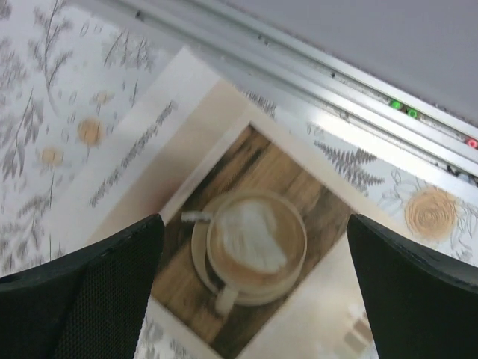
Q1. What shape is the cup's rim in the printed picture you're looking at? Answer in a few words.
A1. Round, like a circle.

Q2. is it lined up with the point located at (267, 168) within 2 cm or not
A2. No.

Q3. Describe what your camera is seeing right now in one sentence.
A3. Two dark gripper fingers are over a flat, pale-bordered item with a picture of a coffee cup on it, lying on a white surface with a grey plant pattern next to a metallic rail.

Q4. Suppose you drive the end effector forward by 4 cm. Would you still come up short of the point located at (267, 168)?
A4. Yes.

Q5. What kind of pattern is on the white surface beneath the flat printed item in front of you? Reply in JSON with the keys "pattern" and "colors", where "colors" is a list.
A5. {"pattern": "leafy plants and flowers", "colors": ["grey", "tan"]}

